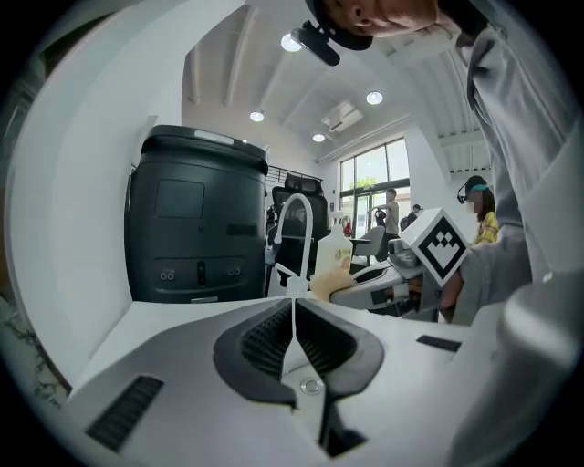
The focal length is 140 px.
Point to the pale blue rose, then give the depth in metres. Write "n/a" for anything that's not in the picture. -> n/a
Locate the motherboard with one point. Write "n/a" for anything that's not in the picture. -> n/a
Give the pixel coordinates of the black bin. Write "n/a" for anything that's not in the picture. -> column 197, row 228
